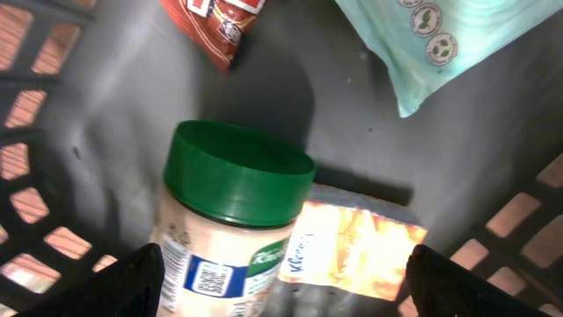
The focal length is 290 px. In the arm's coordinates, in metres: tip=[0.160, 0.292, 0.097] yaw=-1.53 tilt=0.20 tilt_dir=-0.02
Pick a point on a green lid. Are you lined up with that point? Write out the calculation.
Green lid: at (239, 174)
Where the gripper would land: (280, 229)
Error right in the picture ≈ -0.015 m
Error up in the picture ≈ 0.025 m
Picture right, in the arm's axes = (cos(yaw), sin(yaw)) = (cos(-1.53), sin(-1.53)) = (0.041, -0.999)
Picture up, in the arm's axes = (-sin(yaw), cos(yaw)) = (0.999, 0.041)
Move = error right × picture right + error up × picture up = -0.015 × (0.041, -0.999) + 0.025 × (0.999, 0.041) = (0.024, 0.016) m
Target = tip + move = (0.160, 0.292) + (0.024, 0.016) = (0.184, 0.308) m
Length of the move = √(0.024² + 0.016²) = 0.029 m
Lined up (within 0.02 m)? 0.029 ≥ 0.02, so no
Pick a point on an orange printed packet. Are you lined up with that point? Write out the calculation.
Orange printed packet: at (358, 232)
Where the gripper would land: (280, 229)
Error right in the picture ≈ 0.042 m
Error up in the picture ≈ -0.020 m
Picture right, in the arm's axes = (cos(yaw), sin(yaw)) = (cos(-1.53), sin(-1.53)) = (0.041, -0.999)
Picture up, in the arm's axes = (-sin(yaw), cos(yaw)) = (0.999, 0.041)
Move = error right × picture right + error up × picture up = 0.042 × (0.041, -0.999) + (-0.020) × (0.999, 0.041) = (-0.018, -0.043) m
Target = tip + move = (0.160, 0.292) + (-0.018, -0.043) = (0.142, 0.249) m
Length of the move = √((-0.018)² + (-0.043)²) = 0.047 m
Lined up (within 0.02 m)? 0.047 ≥ 0.02, so no
